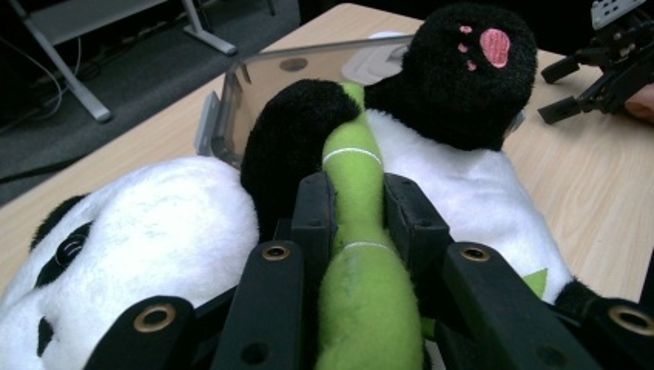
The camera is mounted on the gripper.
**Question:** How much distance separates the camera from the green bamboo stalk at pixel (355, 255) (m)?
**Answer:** 0.08

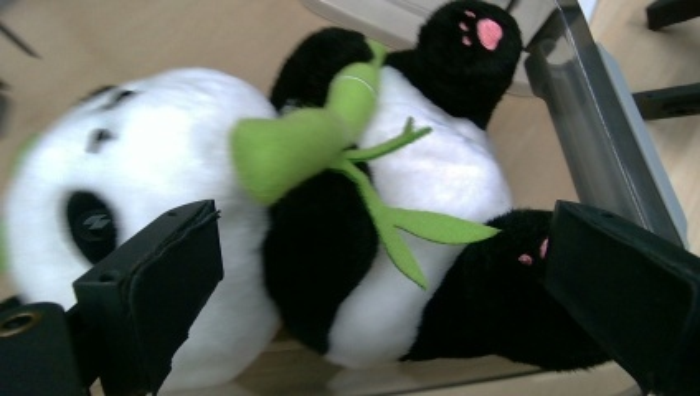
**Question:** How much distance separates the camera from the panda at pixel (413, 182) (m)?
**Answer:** 0.13

